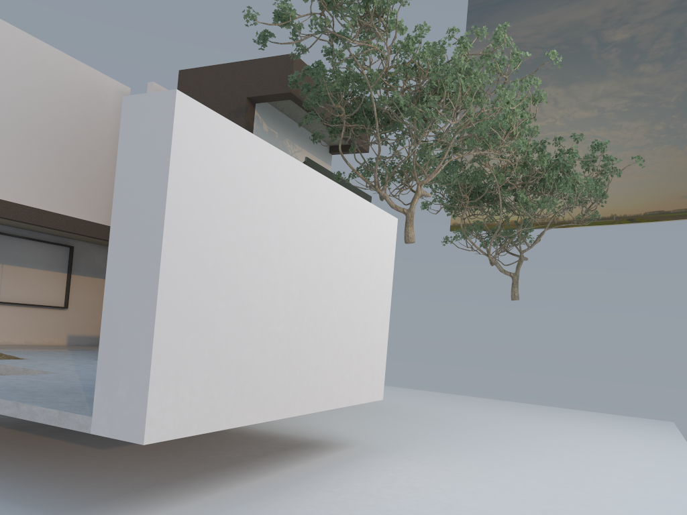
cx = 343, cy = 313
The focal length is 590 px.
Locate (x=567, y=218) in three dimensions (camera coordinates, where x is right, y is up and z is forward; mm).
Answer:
(7435, 3133, 19625)

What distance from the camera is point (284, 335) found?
537 centimetres

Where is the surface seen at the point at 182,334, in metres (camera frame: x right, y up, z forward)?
(-1.13, -0.15, 4.13)

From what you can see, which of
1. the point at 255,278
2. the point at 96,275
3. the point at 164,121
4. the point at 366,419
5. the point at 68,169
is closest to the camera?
the point at 164,121

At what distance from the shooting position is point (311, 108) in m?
11.6

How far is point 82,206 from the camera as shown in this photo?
12355 millimetres

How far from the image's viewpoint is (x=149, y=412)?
390 cm

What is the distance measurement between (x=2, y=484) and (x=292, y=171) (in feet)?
11.8

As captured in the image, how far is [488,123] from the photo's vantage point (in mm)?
10125

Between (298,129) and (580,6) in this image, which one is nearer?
(298,129)

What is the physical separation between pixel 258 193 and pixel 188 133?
911 millimetres

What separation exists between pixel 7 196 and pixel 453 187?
1046 centimetres

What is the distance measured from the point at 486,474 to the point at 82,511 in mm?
4274

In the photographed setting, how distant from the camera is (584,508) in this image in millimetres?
5627

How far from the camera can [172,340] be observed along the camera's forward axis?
4045 mm

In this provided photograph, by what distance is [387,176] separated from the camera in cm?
969

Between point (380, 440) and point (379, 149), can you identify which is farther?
point (379, 149)

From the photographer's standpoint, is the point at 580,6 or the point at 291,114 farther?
the point at 580,6

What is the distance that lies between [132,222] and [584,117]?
19.0 m

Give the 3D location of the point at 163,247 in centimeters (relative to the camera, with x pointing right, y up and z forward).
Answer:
(-119, 44, 391)

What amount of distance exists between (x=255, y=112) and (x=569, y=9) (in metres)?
14.2

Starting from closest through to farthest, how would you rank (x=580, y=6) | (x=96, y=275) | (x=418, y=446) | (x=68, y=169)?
1. (x=418, y=446)
2. (x=68, y=169)
3. (x=96, y=275)
4. (x=580, y=6)

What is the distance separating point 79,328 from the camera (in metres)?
12.5
